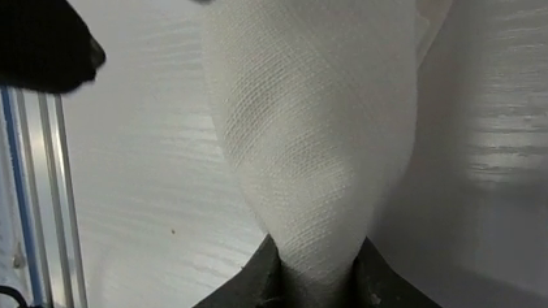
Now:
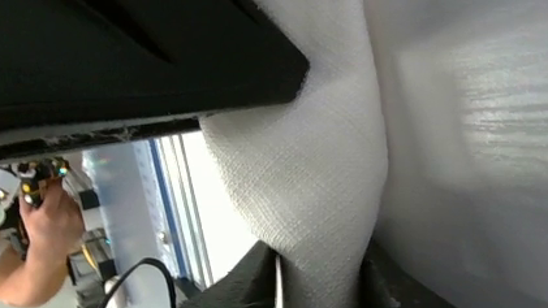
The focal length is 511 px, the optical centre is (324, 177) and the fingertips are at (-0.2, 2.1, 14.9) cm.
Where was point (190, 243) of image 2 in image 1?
[57, 267]
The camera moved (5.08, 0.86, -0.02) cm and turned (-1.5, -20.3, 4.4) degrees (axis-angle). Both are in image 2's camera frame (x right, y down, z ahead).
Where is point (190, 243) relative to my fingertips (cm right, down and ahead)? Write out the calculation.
Match in image 1: (57, 267)
Lens distortion: small
With the camera's turn undone = (57, 267) rotated by (1.5, 20.3, -4.4) degrees = (265, 256)
Disparity in x = 265 - 190 = 75 px
Pixels from centre = 265 - 324 = -59 px
Depth = (focal length × move right - pixels from centre × move ahead) / disparity = (511 × 5.08 - (-59) × (-0.02)) / 75 = (2595.88 - 1.18) / 75 = 2594.7 / 75 = 34.6 cm
Right of the camera = (x - centre x) × depth / focal length = (190 - 324) × 34.6 / 511 = -9.1 cm
Down from the camera = (y - centre y) × depth / focal length = (243 - 177) × 34.6 / 511 = 4.5 cm
Offset = (right, down, depth) - fingertips = (-9.1, 4.5, 34.6) - (-0.2, 2.1, 14.9) = (-8.9, 2.4, 19.7) cm
Between the fingers? no
